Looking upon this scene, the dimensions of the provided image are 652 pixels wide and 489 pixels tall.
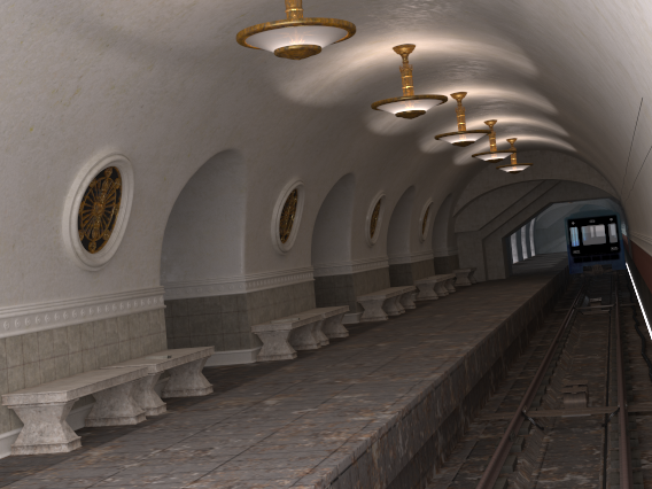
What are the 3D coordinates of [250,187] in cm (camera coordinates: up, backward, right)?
(80, -1423, -104)

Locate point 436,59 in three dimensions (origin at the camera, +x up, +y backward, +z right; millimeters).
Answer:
(2621, -14207, 1566)

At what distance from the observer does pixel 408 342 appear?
49.6 ft

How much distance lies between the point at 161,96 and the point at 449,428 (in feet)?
16.8

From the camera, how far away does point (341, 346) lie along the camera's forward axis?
15626mm

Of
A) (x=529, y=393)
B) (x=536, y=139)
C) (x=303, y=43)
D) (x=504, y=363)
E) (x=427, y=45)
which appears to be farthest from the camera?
(x=536, y=139)

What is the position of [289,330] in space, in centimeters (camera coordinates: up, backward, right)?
(-119, -1440, -50)

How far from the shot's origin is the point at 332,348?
607 inches

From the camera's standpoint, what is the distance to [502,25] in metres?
10.5

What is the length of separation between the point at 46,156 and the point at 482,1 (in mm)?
4255

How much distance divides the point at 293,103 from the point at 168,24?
4496mm

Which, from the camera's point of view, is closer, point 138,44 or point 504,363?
point 138,44

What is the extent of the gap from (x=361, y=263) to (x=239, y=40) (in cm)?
1279

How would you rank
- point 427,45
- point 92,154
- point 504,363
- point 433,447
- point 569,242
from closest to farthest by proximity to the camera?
1. point 92,154
2. point 433,447
3. point 427,45
4. point 504,363
5. point 569,242

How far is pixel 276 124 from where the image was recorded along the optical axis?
13.7 metres

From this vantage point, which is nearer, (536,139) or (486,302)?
(486,302)

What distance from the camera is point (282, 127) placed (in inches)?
554

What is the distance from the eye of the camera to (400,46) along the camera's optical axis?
42.6 feet

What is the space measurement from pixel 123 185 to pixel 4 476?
362cm

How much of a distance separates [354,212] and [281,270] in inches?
174

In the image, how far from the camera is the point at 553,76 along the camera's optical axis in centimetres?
1241

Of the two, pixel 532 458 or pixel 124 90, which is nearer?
pixel 124 90

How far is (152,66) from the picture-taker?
974 centimetres
